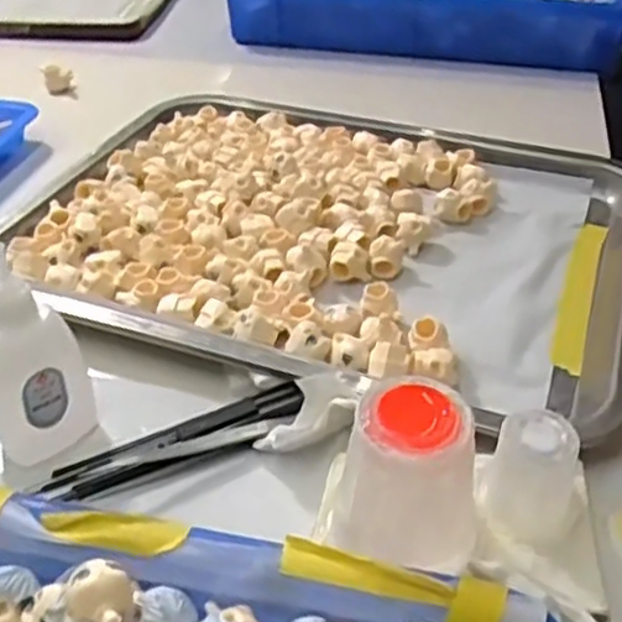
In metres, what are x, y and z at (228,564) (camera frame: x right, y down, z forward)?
(-0.028, 0.084, 0.278)

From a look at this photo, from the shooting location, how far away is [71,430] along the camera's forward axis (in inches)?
14.09

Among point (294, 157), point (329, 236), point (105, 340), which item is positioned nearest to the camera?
point (105, 340)

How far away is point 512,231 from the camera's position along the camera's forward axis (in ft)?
1.590

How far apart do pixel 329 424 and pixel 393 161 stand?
22.6cm

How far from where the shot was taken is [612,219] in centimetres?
49.5

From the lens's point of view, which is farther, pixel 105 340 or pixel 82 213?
pixel 82 213

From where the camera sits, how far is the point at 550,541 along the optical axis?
30.8 centimetres

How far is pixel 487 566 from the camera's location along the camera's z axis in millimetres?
281

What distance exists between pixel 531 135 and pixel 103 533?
1.858 ft

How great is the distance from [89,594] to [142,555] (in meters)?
0.032

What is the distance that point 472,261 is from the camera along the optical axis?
18.11 inches

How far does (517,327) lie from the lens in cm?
42.0

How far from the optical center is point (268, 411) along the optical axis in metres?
0.363

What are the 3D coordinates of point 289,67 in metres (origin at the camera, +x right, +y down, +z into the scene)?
(-0.019, -0.218, 0.711)

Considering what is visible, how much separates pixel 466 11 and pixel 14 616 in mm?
565

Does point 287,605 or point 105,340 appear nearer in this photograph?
point 287,605

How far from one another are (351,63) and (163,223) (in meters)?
0.326

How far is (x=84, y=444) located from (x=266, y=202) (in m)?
0.185

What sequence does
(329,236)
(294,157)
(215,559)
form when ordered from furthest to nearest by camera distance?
1. (294,157)
2. (329,236)
3. (215,559)

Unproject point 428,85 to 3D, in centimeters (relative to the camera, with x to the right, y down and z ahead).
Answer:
(10.2, -19.5, 68.8)

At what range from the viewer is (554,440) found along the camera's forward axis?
30.3 centimetres
